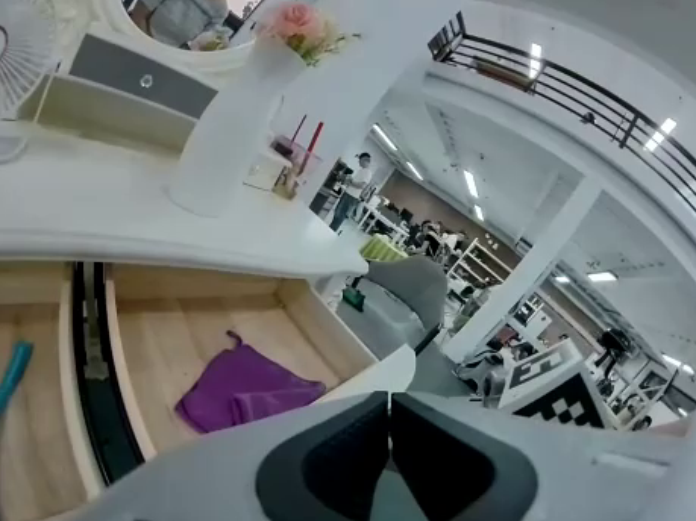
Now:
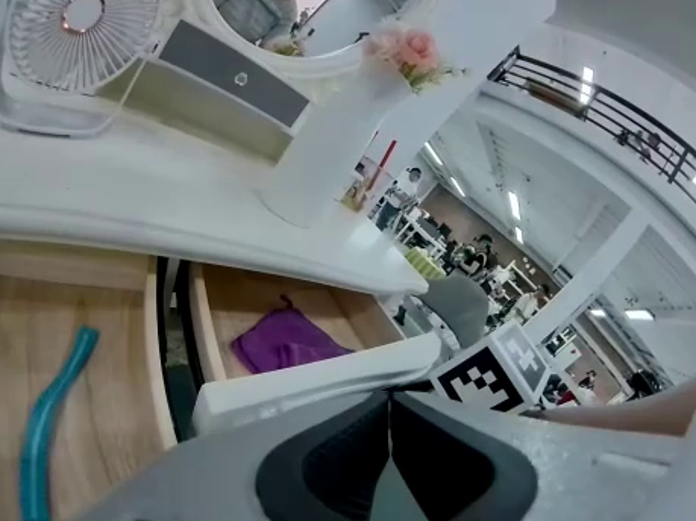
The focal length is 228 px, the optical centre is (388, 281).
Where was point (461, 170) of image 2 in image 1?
[417, 154]
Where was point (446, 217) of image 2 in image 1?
[406, 202]
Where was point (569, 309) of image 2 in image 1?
[531, 278]
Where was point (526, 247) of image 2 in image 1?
[487, 224]
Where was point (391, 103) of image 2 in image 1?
[286, 79]
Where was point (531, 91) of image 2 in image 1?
[479, 69]
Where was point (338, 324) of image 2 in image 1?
[274, 315]
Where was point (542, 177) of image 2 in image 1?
[495, 154]
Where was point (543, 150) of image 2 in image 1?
[494, 127]
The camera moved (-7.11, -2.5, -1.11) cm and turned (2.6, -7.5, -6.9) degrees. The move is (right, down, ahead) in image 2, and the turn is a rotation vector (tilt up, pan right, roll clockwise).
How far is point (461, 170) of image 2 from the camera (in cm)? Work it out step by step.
In image 1: (417, 154)
Lens distortion: too large to triangulate
Depth ≈ 429.8 cm
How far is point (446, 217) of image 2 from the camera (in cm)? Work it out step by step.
In image 1: (406, 202)
Lens distortion: small
Without the rotation = (406, 202) rotated by (-2.6, 7.5, 6.9) degrees = (445, 216)
Parallax in x = 445 - 446 = -1 px, too small to triangulate
Depth ≈ 472.9 cm
